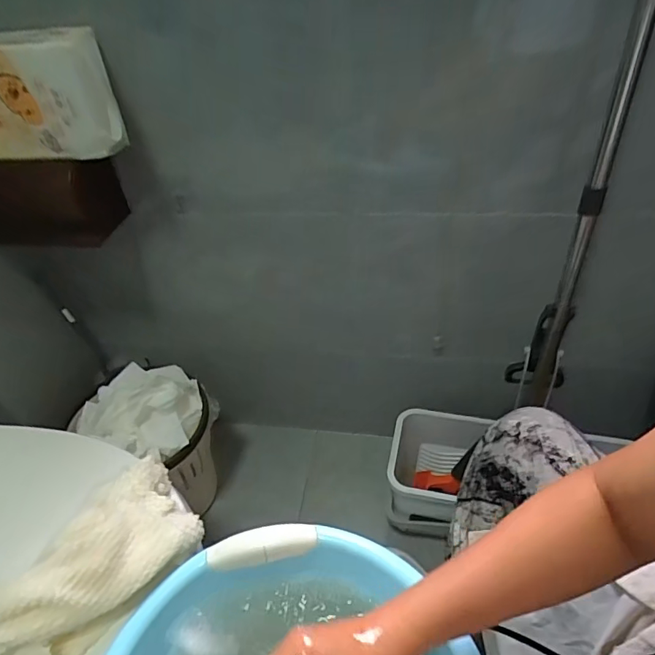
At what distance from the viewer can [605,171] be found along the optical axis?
0.569 metres

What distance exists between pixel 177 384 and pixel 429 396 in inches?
21.52

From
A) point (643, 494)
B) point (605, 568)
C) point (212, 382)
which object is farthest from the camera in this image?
point (212, 382)

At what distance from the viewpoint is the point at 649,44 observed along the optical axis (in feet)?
1.625

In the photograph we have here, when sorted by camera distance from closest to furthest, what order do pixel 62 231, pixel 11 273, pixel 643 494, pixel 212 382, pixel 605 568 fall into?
pixel 643 494
pixel 605 568
pixel 62 231
pixel 11 273
pixel 212 382

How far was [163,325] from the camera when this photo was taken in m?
1.033

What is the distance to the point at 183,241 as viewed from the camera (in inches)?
34.59

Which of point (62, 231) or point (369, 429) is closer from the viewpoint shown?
point (62, 231)

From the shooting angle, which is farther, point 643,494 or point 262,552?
point 262,552

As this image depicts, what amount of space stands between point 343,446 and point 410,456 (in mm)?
158

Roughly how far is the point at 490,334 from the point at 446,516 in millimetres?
357

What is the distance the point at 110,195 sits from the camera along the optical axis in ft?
2.482

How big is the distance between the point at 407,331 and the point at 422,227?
0.250 m

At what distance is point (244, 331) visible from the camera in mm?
1047

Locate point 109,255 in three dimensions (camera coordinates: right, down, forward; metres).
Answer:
(-0.414, -0.135, 0.913)

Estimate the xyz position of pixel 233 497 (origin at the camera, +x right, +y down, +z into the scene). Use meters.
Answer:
(-0.238, 0.430, 1.162)

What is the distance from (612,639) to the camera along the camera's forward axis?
43.4cm

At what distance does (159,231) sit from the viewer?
2.850ft

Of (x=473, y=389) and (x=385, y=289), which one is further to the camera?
(x=473, y=389)

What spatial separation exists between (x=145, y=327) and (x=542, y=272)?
0.798 m

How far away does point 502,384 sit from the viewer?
1035 mm

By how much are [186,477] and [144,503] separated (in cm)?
38.0

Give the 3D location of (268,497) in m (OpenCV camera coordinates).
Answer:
(-0.151, 0.433, 1.175)
